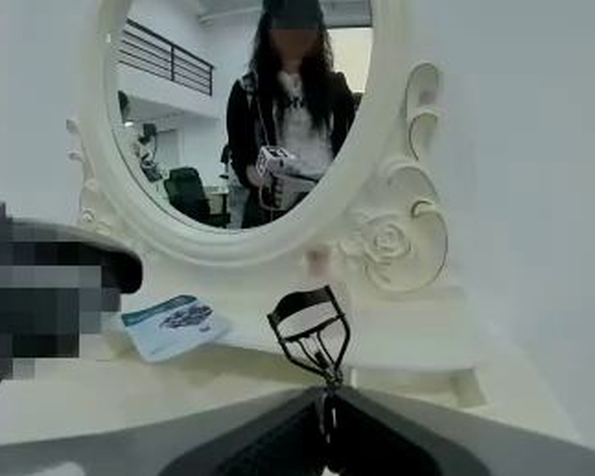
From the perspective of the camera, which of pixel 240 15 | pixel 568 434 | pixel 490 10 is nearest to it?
pixel 568 434

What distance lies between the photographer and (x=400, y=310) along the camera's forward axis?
36.1cm

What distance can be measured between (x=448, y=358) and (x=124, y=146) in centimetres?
58.5

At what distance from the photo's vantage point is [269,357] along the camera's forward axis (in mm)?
412

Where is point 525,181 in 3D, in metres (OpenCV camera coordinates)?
(0.308, -0.081, 0.302)

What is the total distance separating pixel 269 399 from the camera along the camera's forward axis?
0.313ft

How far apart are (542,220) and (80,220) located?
79.0cm

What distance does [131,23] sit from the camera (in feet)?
8.894

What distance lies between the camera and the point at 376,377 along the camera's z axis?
0.886 ft

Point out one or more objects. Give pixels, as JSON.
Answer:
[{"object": "eyelash curler", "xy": [310, 327]}]

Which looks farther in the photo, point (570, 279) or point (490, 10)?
point (570, 279)

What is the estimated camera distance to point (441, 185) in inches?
12.89

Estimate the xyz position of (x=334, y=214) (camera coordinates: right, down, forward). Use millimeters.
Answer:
(48, -31, 363)

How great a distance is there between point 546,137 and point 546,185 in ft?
0.221

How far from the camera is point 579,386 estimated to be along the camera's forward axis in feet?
1.161

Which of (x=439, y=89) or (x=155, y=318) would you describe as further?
(x=155, y=318)

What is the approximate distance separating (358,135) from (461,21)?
20.7 cm

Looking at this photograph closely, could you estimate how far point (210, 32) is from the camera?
3601 millimetres
